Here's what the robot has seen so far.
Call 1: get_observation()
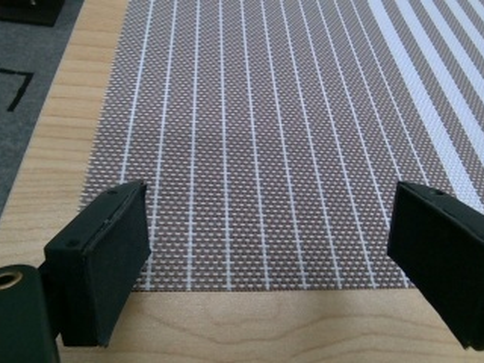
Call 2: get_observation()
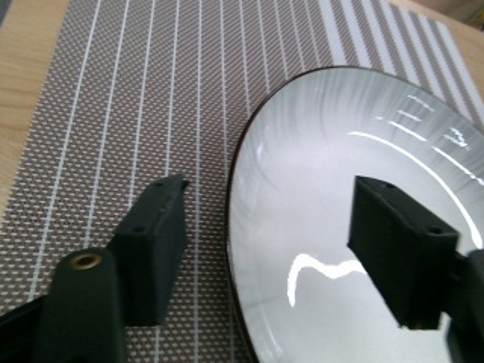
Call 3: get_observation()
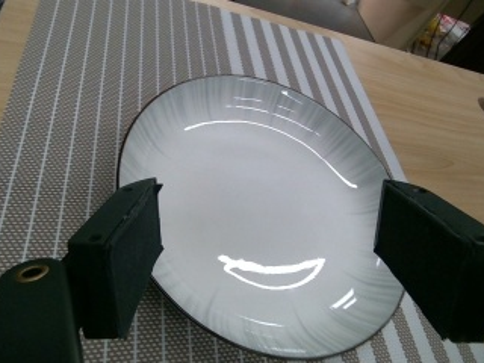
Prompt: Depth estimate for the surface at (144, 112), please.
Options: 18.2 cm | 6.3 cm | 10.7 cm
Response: 18.2 cm

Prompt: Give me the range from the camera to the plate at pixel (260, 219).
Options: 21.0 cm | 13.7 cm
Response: 21.0 cm

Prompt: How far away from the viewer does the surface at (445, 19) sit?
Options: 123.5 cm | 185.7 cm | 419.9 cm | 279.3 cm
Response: 185.7 cm

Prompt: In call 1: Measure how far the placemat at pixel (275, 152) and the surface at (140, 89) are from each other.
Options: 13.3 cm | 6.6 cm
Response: 6.6 cm

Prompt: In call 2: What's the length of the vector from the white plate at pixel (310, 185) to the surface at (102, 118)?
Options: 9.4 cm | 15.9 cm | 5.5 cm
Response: 9.4 cm

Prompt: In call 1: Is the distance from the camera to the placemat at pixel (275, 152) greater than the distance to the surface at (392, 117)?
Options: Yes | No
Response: No

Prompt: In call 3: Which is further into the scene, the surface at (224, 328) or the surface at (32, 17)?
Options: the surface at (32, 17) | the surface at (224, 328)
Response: the surface at (32, 17)

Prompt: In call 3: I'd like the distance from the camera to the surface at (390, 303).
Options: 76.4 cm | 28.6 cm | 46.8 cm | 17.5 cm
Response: 17.5 cm

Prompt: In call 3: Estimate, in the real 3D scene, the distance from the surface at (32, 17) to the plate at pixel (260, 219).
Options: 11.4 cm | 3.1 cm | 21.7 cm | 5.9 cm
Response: 21.7 cm

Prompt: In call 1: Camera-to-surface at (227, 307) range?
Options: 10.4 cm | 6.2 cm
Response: 10.4 cm

